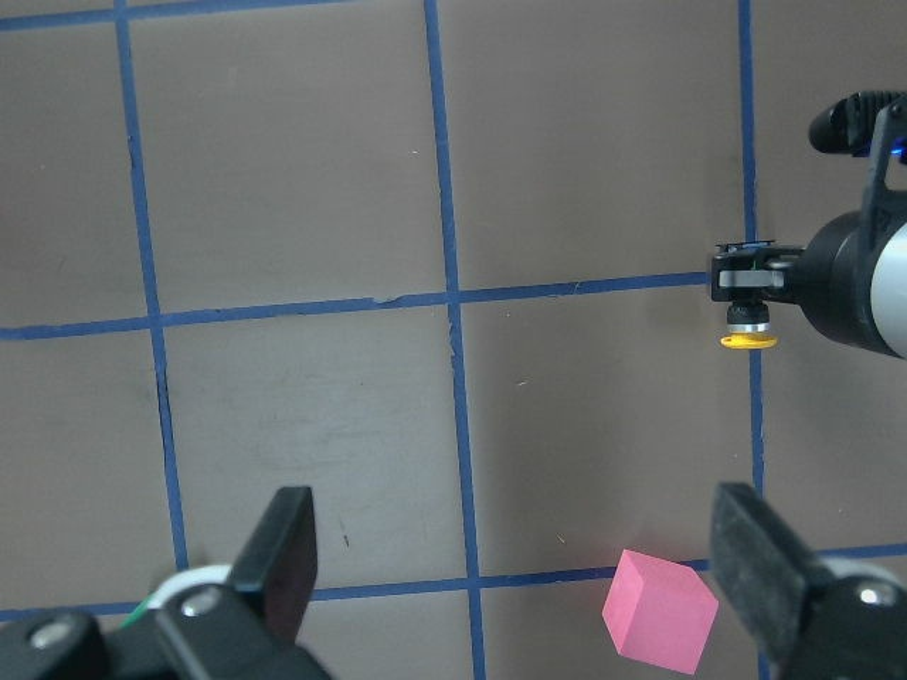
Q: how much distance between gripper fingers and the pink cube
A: 15.1in
